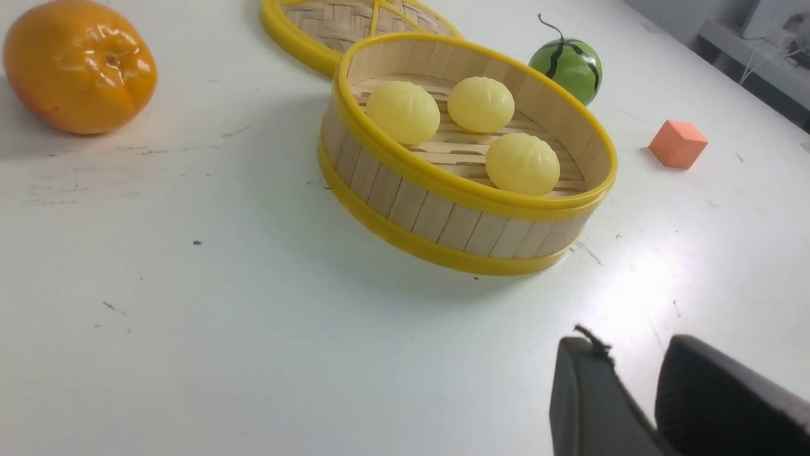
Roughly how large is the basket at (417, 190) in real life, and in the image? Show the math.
Real span ≈ 19.4 cm
Edges: (331, 96), (589, 215)
Apparent span = √((589 − 331)² + (215 − 96)²) = 284 px
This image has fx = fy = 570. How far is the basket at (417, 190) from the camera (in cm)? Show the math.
Depth = focal length × real span / apparent span = 570 × 19.4 / 284 = 38.9 cm
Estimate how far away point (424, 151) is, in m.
0.407
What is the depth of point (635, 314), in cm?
41.3
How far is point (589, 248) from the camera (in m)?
0.456
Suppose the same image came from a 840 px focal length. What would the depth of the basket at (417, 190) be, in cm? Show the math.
Depth = focal length × real span / apparent span = 840 × 19.4 / 284 = 57.4 cm
